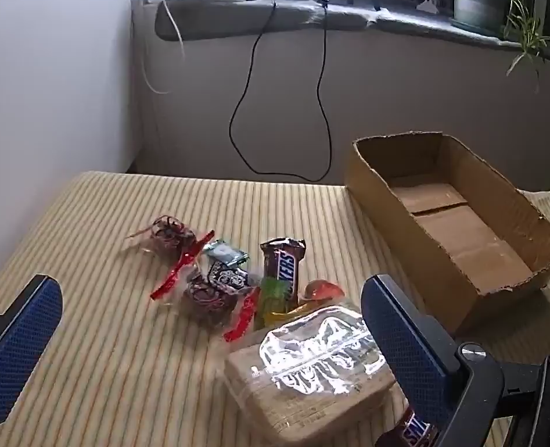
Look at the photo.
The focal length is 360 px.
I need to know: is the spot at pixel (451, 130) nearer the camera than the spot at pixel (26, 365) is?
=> No.
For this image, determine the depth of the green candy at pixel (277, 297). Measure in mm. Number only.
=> 283
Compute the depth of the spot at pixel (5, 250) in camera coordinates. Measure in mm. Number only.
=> 315
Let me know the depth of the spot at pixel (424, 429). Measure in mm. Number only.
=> 203
